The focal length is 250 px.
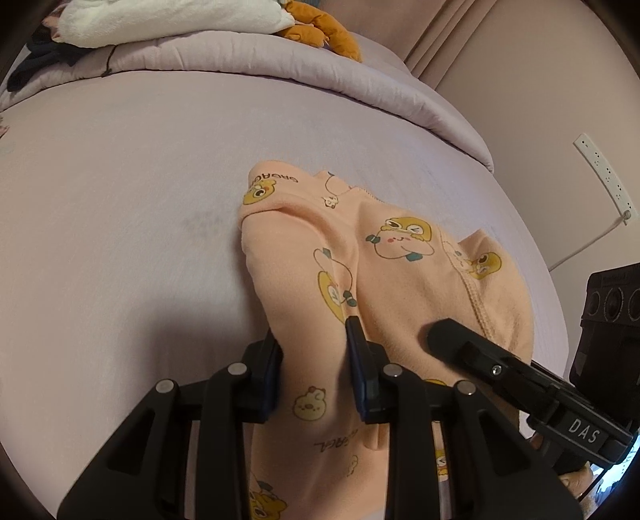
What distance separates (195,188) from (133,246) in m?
0.073

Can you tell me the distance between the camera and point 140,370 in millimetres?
101

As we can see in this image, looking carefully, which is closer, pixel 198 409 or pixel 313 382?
pixel 198 409

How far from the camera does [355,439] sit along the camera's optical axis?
0.081 m

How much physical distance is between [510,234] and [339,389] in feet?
1.769

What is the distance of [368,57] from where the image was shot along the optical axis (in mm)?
598

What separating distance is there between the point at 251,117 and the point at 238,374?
11.81 inches

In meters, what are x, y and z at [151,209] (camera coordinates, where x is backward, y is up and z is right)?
(-0.153, 0.041, -0.130)

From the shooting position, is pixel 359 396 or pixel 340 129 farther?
pixel 340 129

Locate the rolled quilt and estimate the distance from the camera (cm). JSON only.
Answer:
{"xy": [279, 67], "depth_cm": 33.5}

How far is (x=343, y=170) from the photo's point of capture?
27.1cm

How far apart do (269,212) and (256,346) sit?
2.74 inches

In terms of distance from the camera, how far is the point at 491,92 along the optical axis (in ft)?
2.652

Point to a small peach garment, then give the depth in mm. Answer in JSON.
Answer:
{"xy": [400, 288], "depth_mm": 129}

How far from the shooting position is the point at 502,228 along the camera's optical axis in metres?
0.411

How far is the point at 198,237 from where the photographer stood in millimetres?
160

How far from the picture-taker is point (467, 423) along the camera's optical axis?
0.048 metres

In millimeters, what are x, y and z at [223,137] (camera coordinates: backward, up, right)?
(-226, 135, -105)

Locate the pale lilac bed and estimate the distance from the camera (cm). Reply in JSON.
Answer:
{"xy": [119, 199], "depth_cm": 14.4}

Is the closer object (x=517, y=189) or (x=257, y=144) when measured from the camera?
(x=257, y=144)
